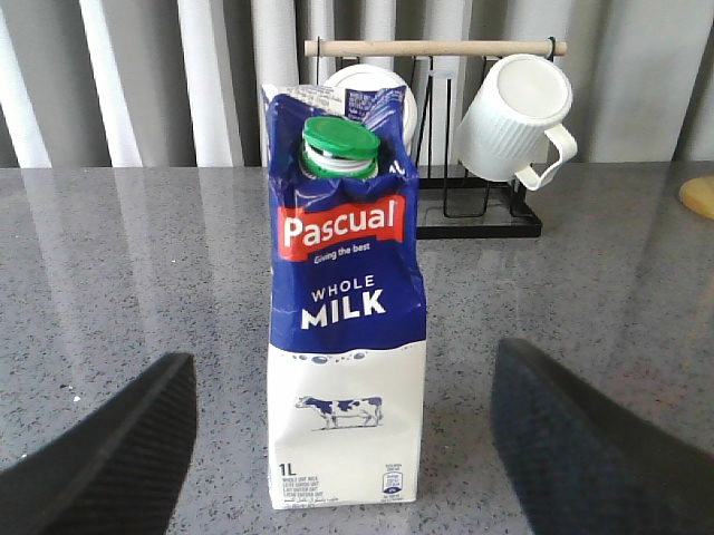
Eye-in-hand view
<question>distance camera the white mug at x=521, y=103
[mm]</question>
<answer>470 mm</answer>
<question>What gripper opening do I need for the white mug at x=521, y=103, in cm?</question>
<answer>9.8 cm</answer>
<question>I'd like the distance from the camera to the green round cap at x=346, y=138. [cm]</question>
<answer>20.7 cm</answer>
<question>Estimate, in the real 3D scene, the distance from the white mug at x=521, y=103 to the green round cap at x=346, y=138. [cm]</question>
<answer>31.0 cm</answer>
